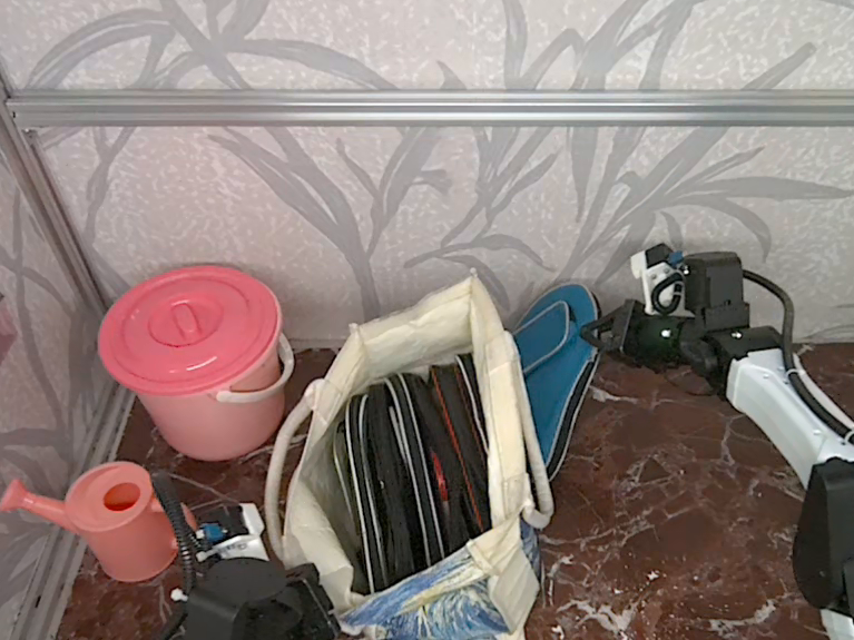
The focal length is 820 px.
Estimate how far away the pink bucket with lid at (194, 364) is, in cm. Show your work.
Edge pixels: (194, 269), (194, 459)
Physical size ≈ 24.6 cm
Size in the image = 459 - 269 = 190 px
Depth = focal length * physical size / size in the image = 820 * 24.6 / 190 = 106.2 cm
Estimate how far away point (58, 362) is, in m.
1.127
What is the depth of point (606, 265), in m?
1.171
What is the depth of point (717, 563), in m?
1.002
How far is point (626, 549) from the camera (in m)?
1.017
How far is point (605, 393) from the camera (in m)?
1.177
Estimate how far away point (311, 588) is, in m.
0.697
